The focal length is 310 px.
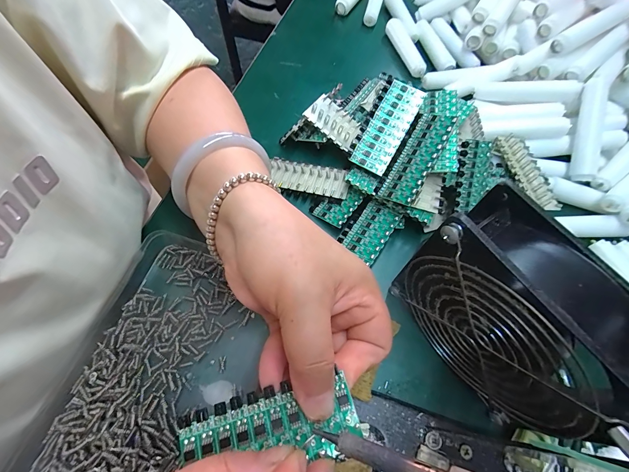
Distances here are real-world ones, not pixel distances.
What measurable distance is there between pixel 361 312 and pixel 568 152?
274 millimetres

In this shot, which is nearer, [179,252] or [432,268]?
[432,268]

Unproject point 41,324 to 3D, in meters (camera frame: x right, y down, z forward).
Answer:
(-0.151, 0.049, 0.169)

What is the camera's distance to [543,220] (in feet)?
0.47

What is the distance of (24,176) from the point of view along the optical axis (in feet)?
0.50

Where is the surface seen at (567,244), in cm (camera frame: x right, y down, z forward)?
(11.3, 0.4, 13.7)

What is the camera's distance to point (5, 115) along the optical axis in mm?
142

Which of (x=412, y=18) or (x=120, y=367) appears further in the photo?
(x=412, y=18)

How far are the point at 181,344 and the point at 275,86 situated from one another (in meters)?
0.28

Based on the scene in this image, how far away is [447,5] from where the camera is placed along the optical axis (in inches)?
13.93

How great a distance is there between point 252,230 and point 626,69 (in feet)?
1.14

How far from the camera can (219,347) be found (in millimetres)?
224

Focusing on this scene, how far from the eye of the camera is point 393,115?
25.8cm

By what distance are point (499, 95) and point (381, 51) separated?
0.15 meters

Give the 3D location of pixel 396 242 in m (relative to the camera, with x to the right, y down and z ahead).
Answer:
(0.073, 0.005, 0.275)

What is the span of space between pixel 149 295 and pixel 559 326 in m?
0.25

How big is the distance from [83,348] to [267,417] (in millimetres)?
145

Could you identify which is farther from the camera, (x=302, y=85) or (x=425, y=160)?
(x=302, y=85)

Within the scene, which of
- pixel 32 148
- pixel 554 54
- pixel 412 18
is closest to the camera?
pixel 32 148

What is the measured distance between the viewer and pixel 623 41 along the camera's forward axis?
26.7 cm

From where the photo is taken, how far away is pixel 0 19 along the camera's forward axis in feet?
0.45

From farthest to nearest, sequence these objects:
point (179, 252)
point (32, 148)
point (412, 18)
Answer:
point (412, 18)
point (179, 252)
point (32, 148)

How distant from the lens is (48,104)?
166 mm
